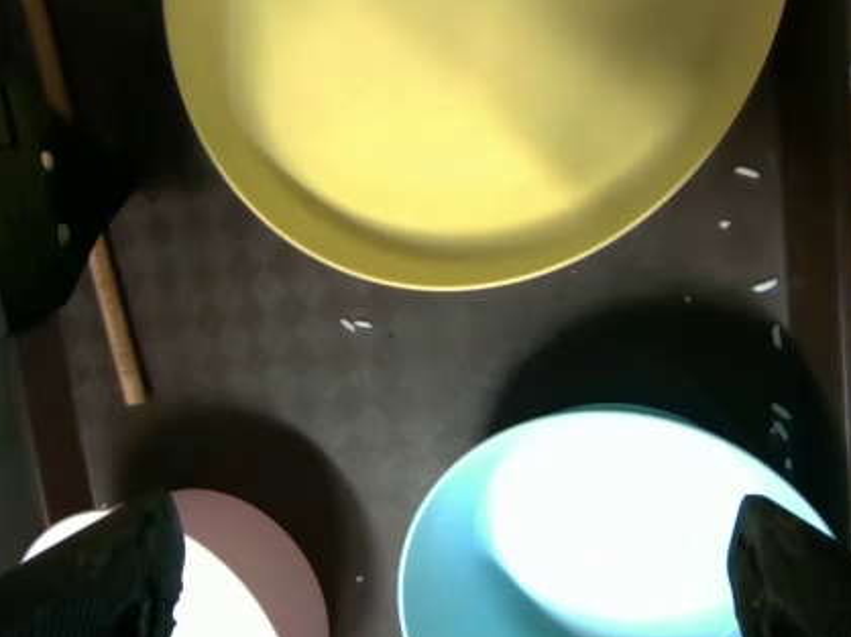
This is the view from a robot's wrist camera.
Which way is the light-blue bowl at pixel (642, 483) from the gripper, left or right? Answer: Right
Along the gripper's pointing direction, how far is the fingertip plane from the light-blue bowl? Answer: 9.6 cm
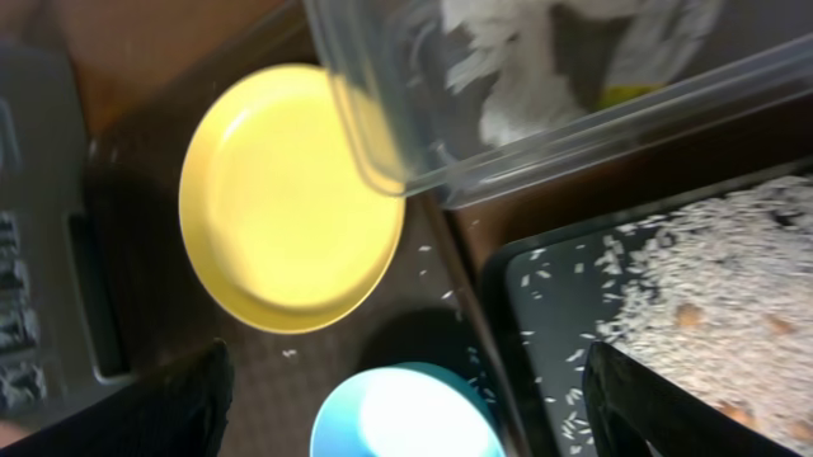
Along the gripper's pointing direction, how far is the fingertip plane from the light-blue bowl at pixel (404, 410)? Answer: 12.7 cm
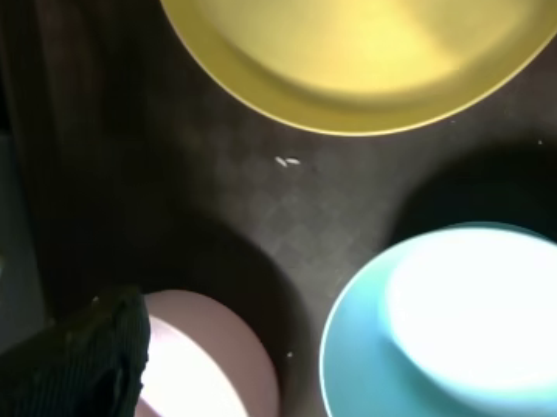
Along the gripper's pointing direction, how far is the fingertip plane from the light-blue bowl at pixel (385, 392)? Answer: 7.8 cm
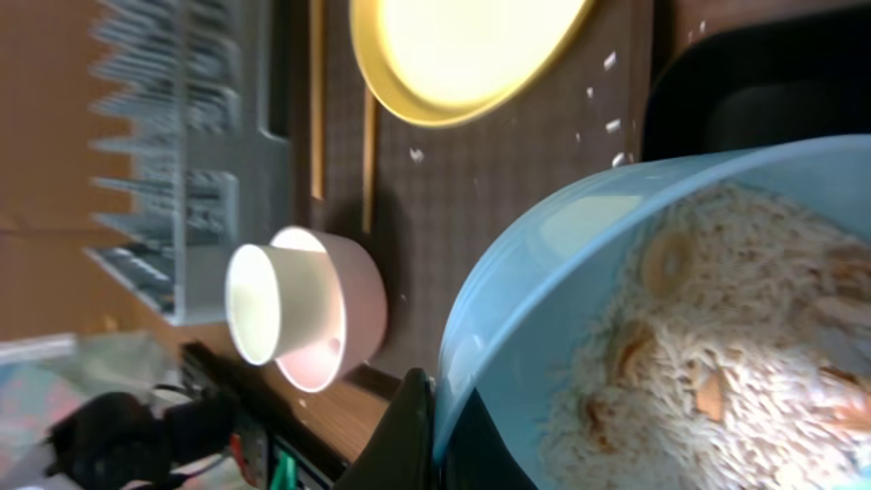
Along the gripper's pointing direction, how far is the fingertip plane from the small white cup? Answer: 16.6 cm
